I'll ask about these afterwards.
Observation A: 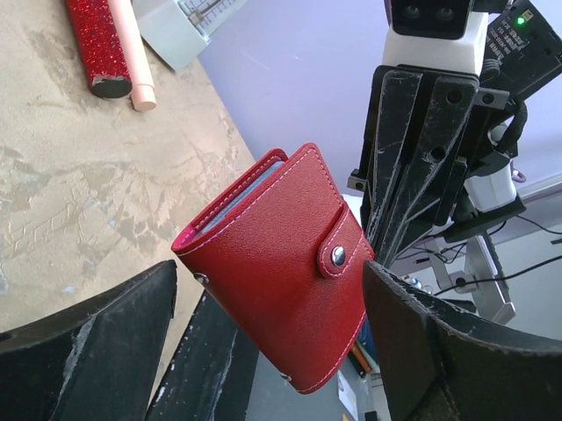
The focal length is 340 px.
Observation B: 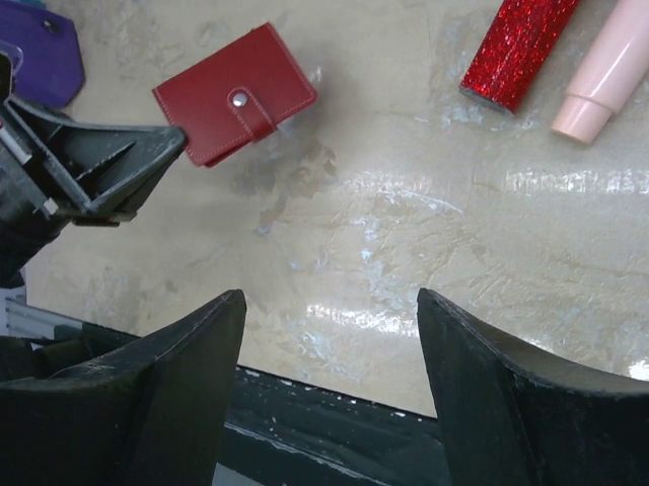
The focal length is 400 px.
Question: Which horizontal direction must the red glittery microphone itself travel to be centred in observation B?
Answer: left

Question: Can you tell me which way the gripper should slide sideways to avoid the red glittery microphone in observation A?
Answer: right

